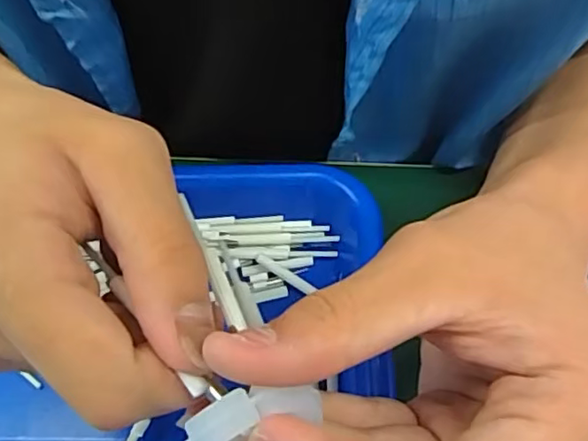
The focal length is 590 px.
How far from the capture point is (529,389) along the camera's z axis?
135 mm

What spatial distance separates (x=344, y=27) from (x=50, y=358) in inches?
6.52

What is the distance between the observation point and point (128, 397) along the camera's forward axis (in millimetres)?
127

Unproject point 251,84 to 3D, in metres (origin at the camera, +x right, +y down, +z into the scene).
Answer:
(-0.019, -0.056, 0.265)

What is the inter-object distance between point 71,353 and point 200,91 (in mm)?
170

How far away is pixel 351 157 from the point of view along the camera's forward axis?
1.037 feet

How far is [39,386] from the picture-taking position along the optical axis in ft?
0.80

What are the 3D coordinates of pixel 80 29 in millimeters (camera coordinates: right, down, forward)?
(-86, -73, 243)

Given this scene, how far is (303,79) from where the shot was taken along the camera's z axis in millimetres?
260

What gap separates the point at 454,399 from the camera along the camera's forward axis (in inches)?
6.82

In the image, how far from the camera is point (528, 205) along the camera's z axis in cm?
18.5

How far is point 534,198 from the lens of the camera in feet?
0.62

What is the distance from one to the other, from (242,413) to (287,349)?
0.061ft

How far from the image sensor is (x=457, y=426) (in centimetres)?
15.8

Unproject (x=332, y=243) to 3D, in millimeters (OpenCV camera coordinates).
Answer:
(17, 12, 281)
